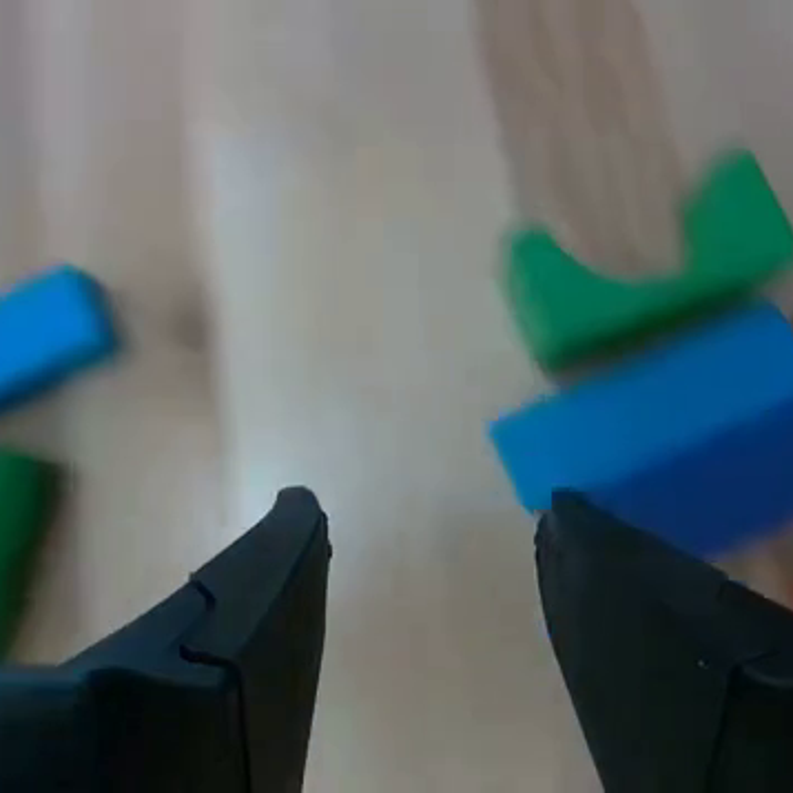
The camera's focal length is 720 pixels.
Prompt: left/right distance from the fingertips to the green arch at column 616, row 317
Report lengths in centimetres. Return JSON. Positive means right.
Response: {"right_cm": 4.8}

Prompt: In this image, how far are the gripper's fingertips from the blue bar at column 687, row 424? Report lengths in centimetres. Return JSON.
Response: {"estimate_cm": 8.6}

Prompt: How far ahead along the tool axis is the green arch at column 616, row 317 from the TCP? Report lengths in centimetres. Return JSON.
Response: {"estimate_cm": 6.6}

